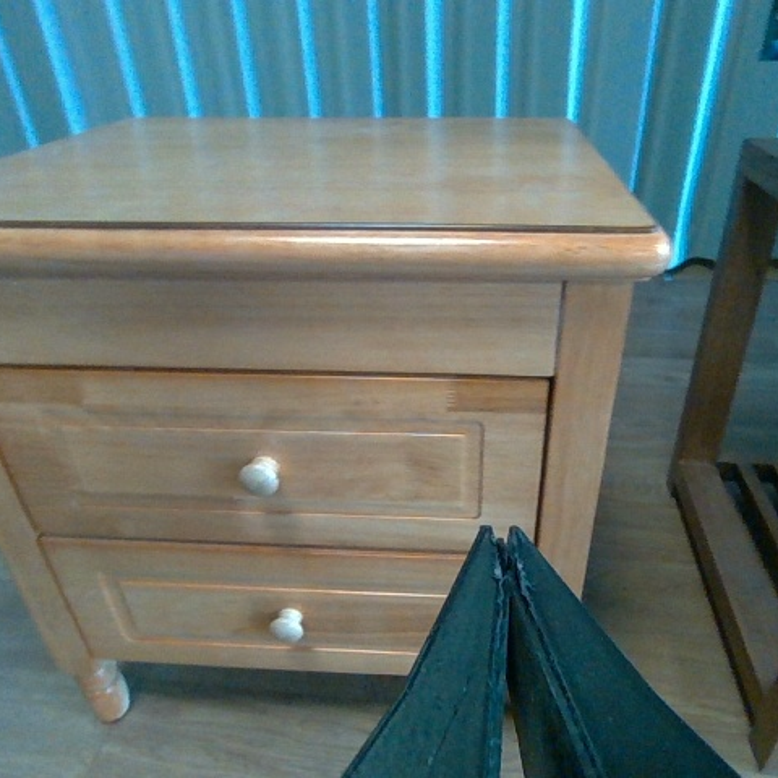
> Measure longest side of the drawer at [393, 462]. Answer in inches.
About 14.6 in, I think.
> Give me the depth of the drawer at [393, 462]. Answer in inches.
Looks like 16.7 in.
